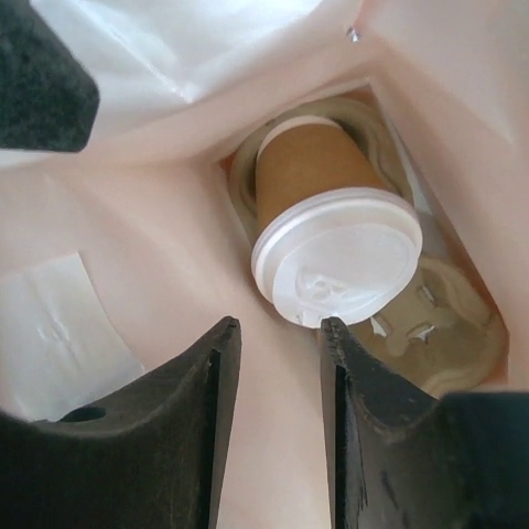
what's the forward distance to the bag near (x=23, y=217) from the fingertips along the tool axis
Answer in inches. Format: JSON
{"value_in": 0.5}

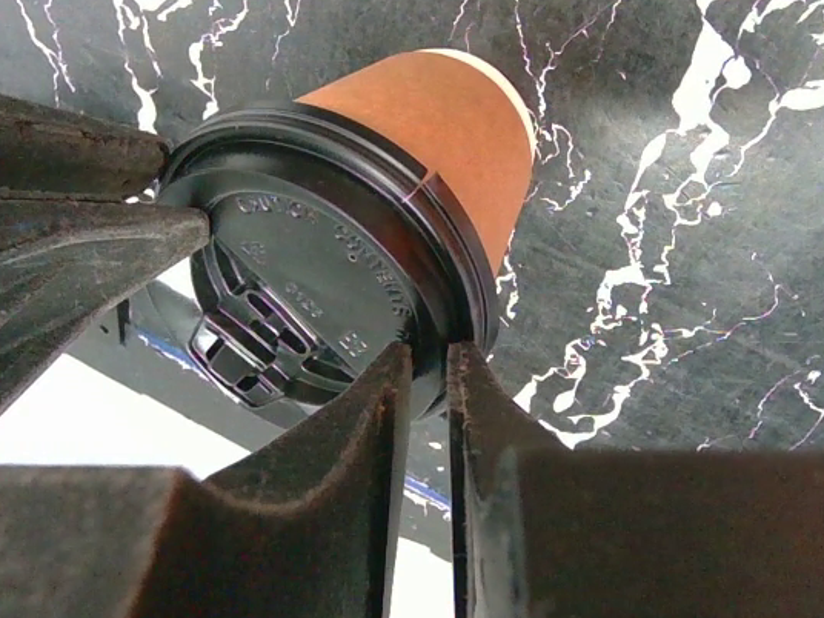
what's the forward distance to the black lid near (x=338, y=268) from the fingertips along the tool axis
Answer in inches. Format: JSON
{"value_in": 0.5}

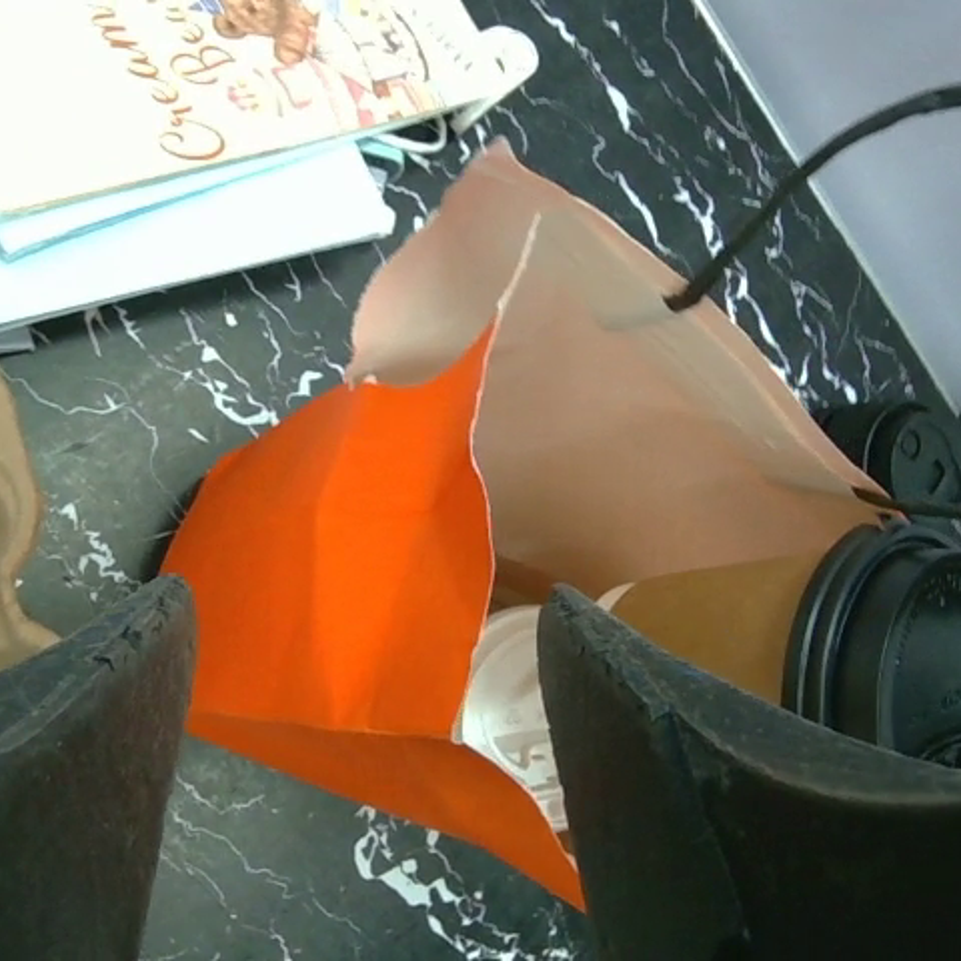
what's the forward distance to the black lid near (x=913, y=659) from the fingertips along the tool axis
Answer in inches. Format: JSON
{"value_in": 0.5}

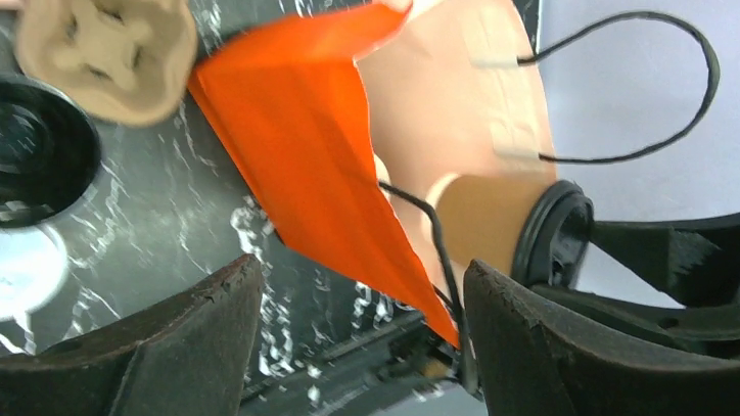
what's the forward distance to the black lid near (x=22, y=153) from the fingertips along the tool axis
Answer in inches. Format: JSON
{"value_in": 5.9}

